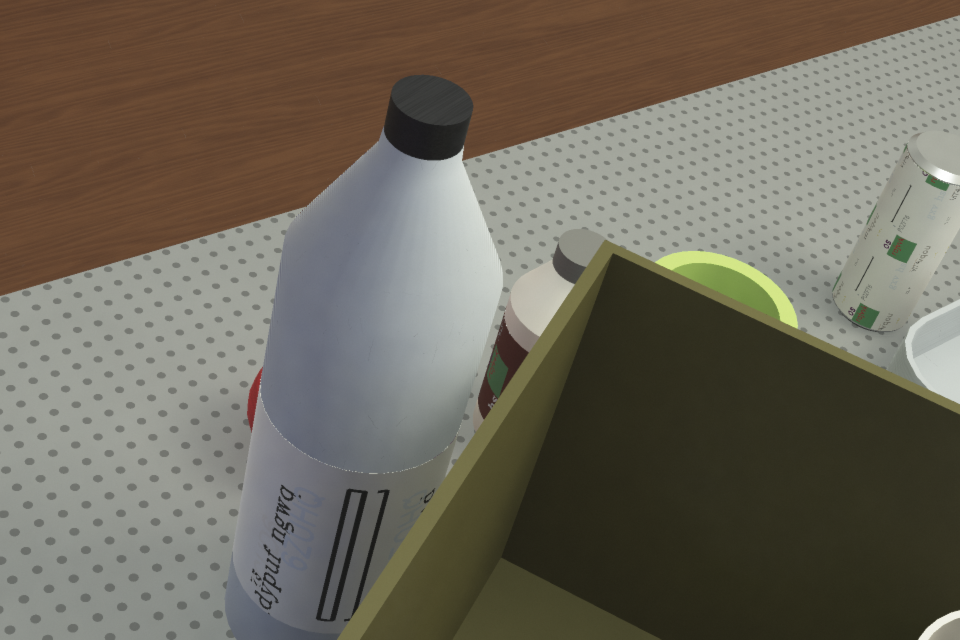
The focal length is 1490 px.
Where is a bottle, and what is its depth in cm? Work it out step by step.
Location: (363, 371)
Endpoints: (266, 346), (473, 380)
Apparent span = sqrt((473 - 266)**2 + (380 - 346)**2) = 210 px
Physical span ~ 8.5 cm
Depth = focal length * physical span / apparent span = 1490 * 8.5 / 210 = 60.3 cm
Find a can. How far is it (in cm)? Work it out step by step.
Location: (903, 235)
Endpoints: (872, 213), (946, 250)
Apparent span = sqrt((946 - 872)**2 + (250 - 213)**2) = 83 px
Physical span ~ 5.1 cm
Depth = focal length * physical span / apparent span = 1490 * 5.1 / 83 = 91.6 cm
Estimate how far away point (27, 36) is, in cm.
223.6
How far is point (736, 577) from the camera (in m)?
0.722
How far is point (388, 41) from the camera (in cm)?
243.4
